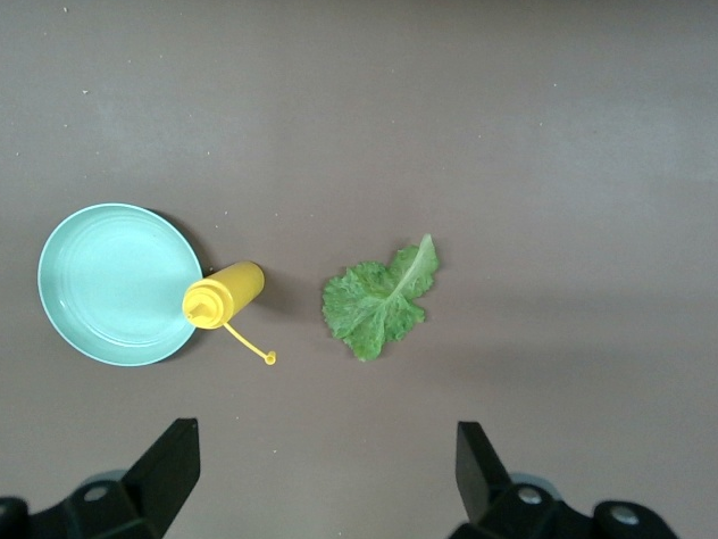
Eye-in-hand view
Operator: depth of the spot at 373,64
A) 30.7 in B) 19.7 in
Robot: B)
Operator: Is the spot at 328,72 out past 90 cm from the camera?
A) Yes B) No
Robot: B)
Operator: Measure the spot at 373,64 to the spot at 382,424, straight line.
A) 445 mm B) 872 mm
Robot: A)
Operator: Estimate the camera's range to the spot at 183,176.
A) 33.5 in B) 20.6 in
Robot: B)
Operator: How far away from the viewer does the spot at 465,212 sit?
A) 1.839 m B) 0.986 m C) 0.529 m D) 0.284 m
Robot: C)
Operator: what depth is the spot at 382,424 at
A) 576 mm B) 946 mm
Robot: A)
